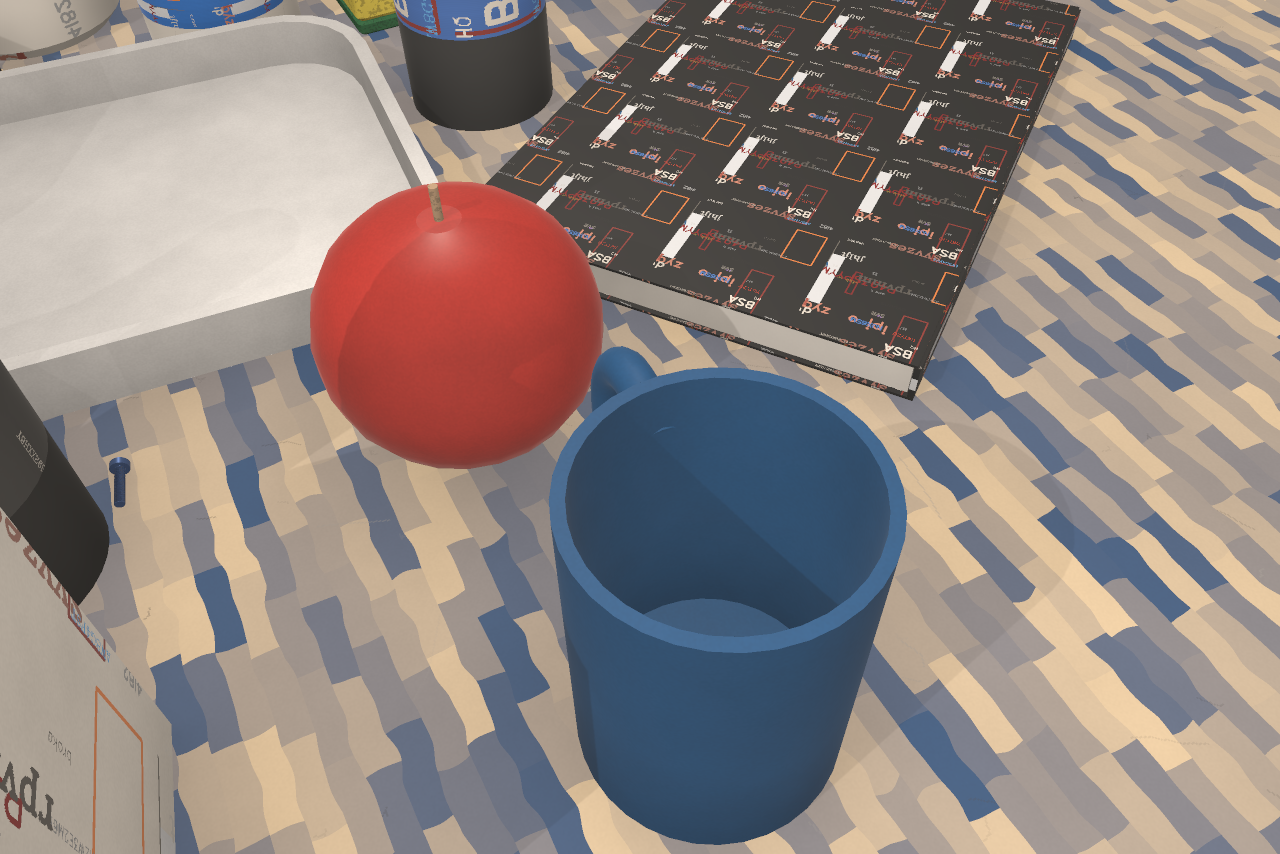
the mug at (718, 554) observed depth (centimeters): 26.0
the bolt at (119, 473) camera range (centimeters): 30.7
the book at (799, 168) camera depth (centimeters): 38.5
